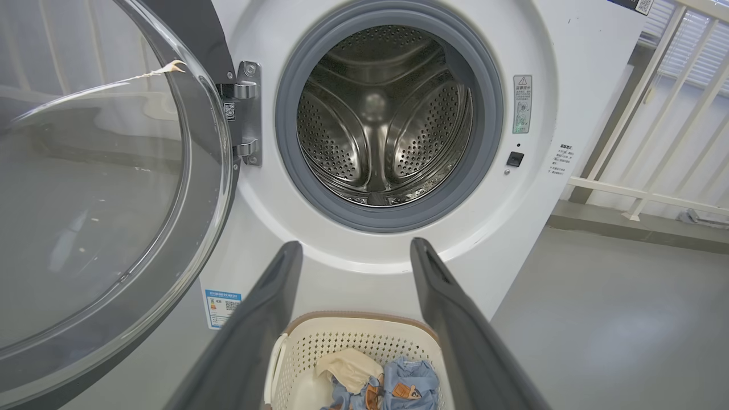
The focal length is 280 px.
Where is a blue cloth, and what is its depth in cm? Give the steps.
Position in the image: (406, 373)
Opposite edges: (384, 383), (438, 383)
Size in pixels = 438 - 384 = 54 px
True size ≈ 8.2 cm
Depth = focal length * true size / size in pixels = 280 * 8.2 / 54 = 42.5 cm
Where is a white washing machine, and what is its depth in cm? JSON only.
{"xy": [390, 130], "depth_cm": 66.4}
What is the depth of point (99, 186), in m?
0.226
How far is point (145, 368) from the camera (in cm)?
46.1
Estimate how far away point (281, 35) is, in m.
0.326
